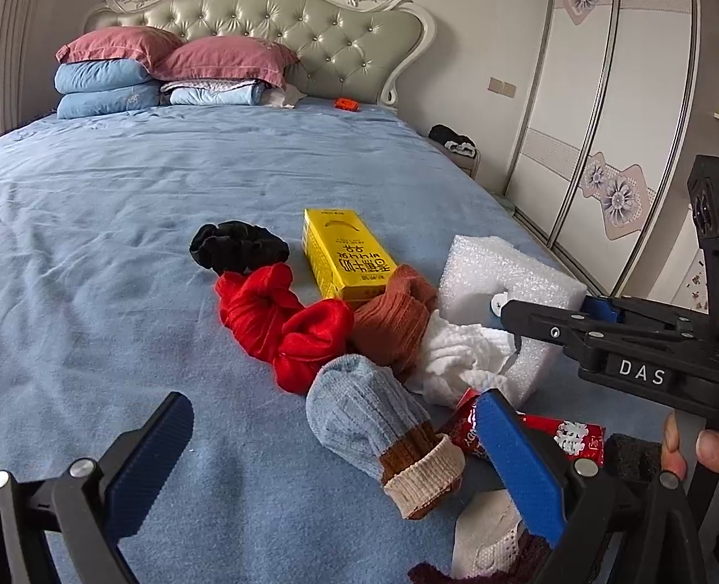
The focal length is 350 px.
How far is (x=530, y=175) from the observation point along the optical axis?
1.900 metres

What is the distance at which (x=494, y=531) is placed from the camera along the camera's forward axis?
10.7cm

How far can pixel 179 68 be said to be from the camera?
114.4 centimetres

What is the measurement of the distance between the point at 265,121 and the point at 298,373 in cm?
99.5

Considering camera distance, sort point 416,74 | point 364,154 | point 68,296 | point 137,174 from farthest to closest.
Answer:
point 416,74, point 364,154, point 137,174, point 68,296

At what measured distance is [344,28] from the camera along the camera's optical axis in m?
1.472

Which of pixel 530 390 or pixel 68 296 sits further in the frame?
pixel 68 296

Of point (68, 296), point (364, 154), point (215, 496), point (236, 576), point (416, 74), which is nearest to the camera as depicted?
point (236, 576)

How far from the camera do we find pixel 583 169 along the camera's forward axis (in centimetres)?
145.1

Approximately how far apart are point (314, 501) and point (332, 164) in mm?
576

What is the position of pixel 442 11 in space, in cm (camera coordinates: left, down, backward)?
(-51.8, -163.3, -150.5)

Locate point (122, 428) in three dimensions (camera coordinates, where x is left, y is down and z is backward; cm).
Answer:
(12.2, 7.2, -14.1)

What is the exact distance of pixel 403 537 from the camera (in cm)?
12.7

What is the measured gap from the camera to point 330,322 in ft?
0.576

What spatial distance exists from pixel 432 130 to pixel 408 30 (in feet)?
2.030

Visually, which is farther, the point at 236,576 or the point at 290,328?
the point at 290,328

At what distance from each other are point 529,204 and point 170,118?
1.928m

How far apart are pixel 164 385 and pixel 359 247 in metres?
0.170

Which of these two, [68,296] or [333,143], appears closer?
[68,296]

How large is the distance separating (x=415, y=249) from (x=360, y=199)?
14.1cm

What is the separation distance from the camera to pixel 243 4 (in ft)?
4.349

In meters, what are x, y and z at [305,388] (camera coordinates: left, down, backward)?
(0.029, 0.053, -0.184)

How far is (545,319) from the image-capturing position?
155 millimetres
